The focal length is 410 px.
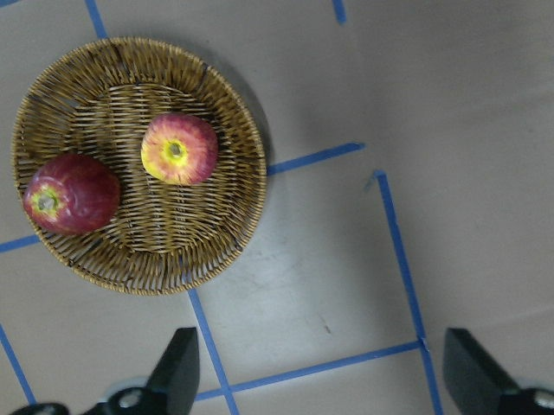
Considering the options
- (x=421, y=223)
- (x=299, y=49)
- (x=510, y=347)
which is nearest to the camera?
(x=299, y=49)

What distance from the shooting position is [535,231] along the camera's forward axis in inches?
17.33

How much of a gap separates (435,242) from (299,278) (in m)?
0.156

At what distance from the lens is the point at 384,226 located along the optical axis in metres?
0.444

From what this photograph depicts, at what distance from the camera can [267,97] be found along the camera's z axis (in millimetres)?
415

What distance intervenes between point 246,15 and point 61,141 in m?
0.229

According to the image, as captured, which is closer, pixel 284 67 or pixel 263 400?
pixel 284 67

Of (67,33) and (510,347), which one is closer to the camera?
(67,33)

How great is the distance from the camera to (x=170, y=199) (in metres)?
0.436

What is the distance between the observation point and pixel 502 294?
0.457 metres

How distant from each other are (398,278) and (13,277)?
0.441 metres

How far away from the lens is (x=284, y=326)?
1.552 feet

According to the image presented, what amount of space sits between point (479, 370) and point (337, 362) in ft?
1.288

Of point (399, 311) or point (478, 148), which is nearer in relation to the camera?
point (478, 148)

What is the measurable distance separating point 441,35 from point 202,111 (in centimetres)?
25.2

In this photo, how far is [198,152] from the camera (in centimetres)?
36.9

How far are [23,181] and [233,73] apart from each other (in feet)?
0.785

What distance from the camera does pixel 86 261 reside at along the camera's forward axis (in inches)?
17.17

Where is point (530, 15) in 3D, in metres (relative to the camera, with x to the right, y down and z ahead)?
(0.239, -0.187, 0.391)

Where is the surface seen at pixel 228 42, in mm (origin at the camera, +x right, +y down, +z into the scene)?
(-56, -165, 404)

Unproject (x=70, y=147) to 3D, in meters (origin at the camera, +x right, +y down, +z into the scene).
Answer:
(-0.224, -0.063, 0.422)

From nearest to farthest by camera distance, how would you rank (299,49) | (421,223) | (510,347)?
(299,49) < (421,223) < (510,347)

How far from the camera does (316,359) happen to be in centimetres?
48.1
